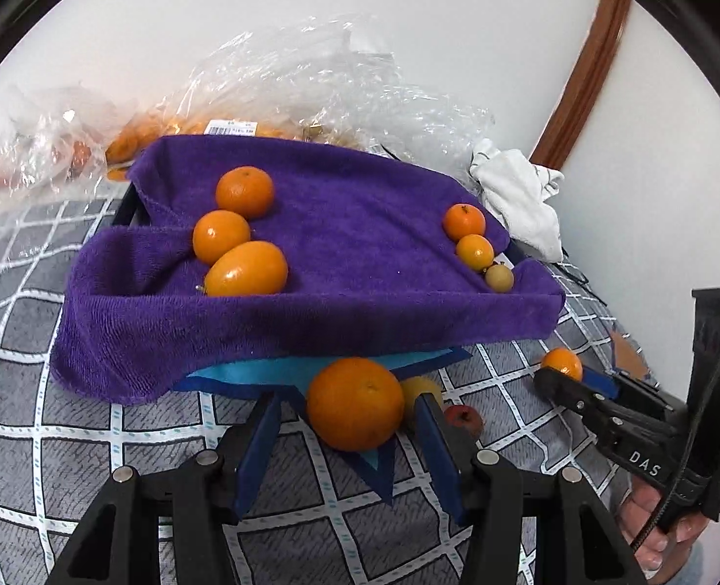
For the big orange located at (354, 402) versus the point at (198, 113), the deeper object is the point at (198, 113).
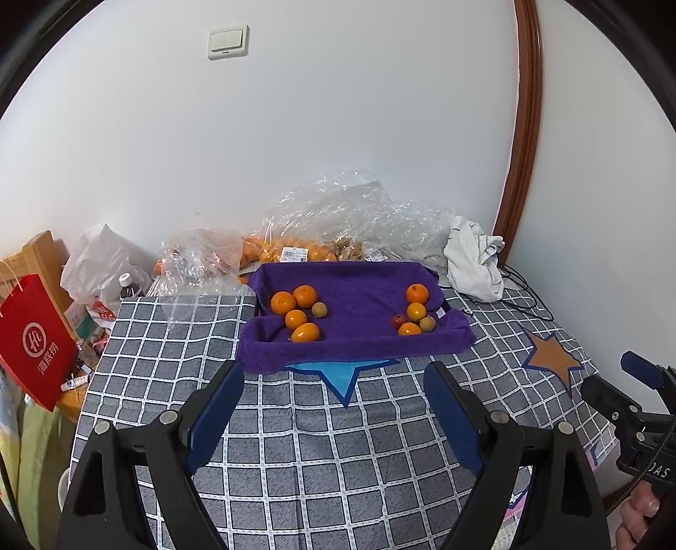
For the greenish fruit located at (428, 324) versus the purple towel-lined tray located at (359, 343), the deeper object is the greenish fruit.
